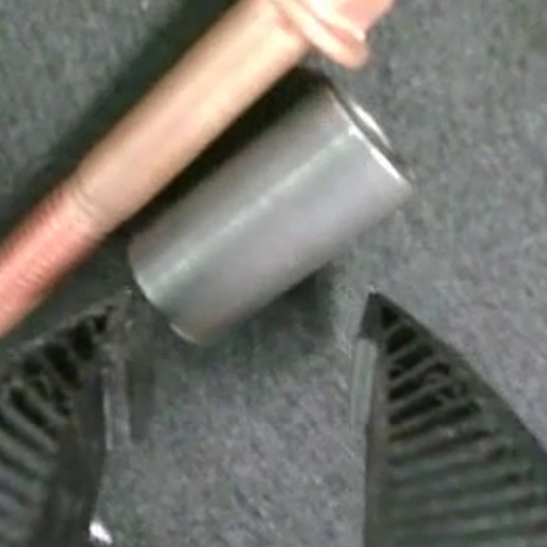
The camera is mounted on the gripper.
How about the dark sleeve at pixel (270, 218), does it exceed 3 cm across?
No.

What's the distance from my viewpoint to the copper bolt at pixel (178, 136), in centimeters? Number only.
12.6

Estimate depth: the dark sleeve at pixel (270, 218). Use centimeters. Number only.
12.5

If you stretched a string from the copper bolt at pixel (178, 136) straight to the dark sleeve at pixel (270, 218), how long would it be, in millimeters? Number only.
16

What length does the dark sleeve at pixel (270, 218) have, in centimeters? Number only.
3.9

